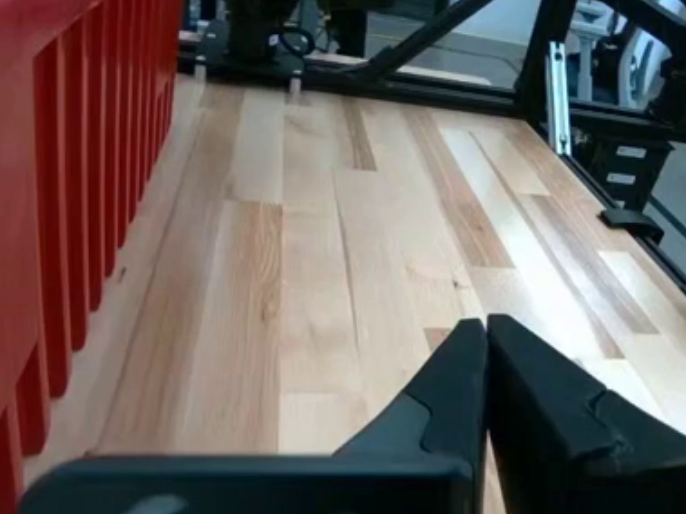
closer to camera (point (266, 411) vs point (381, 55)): Point (266, 411)
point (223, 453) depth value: 28.1 cm
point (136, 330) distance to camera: 34.4 cm
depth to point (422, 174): 57.8 cm
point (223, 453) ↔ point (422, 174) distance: 36.9 cm
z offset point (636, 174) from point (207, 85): 15.5 cm
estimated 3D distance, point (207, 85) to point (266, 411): 48.6 cm
